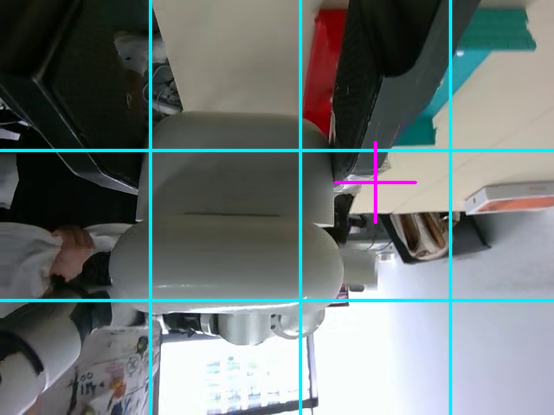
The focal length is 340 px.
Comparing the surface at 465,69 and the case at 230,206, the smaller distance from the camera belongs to the case at 230,206.
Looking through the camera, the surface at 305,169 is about 8.8 cm away.
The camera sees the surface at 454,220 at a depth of 110.0 cm.
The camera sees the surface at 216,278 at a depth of 6.9 cm.
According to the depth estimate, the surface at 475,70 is 31.2 cm from the camera.
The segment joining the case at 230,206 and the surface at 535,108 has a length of 44.6 cm.
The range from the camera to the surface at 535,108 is 39.1 cm.
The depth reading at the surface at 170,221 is 7.6 cm.
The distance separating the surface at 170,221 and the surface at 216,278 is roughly 1.8 cm.
